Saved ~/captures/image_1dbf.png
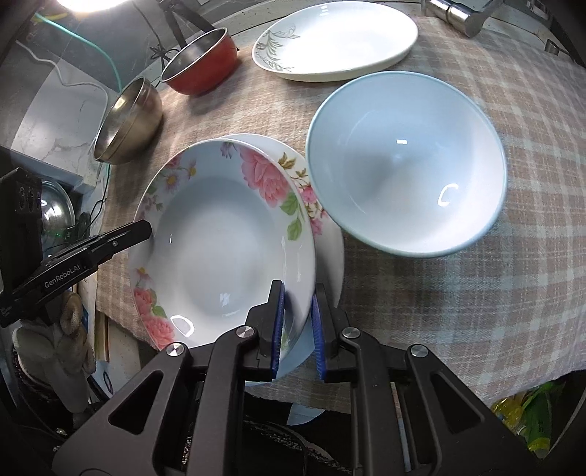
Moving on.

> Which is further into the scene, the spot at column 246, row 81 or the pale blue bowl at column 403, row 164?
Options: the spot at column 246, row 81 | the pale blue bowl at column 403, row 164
the spot at column 246, row 81
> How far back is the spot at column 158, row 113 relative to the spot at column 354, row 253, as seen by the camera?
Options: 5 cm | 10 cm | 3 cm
10 cm
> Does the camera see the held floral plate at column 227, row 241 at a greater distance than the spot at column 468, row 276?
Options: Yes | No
Yes
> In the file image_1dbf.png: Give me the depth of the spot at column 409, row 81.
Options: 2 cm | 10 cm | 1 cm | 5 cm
10 cm
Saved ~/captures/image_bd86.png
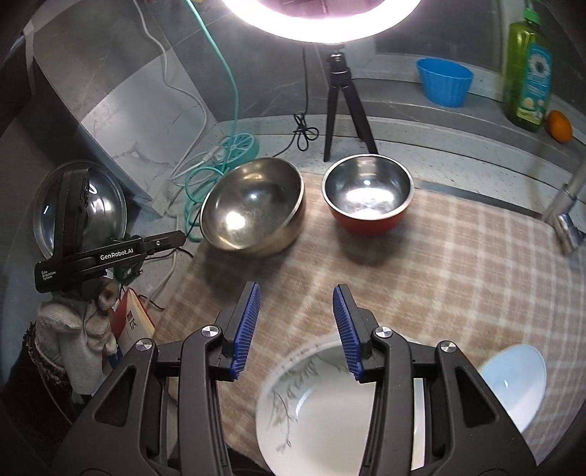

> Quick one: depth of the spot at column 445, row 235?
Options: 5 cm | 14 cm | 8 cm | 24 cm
24 cm
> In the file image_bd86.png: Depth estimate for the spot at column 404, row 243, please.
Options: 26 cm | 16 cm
26 cm
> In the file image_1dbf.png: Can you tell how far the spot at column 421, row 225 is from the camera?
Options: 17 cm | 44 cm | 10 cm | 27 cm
10 cm
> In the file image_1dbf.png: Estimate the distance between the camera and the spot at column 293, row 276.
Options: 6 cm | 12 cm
12 cm
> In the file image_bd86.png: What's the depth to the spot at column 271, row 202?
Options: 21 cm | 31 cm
31 cm
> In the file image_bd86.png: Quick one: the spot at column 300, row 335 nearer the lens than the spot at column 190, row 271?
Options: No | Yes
Yes
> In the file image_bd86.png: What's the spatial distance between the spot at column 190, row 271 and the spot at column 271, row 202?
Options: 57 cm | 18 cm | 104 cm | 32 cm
18 cm
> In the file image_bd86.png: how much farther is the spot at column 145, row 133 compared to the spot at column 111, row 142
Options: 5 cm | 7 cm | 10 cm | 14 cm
7 cm
